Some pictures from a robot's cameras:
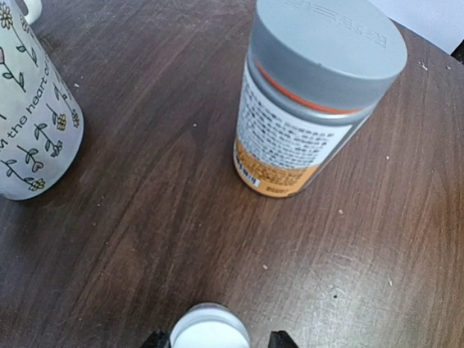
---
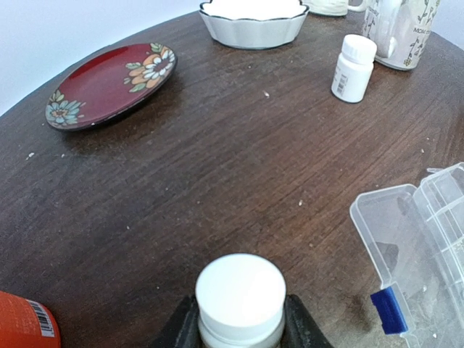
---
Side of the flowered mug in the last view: right.
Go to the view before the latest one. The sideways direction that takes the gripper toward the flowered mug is left.
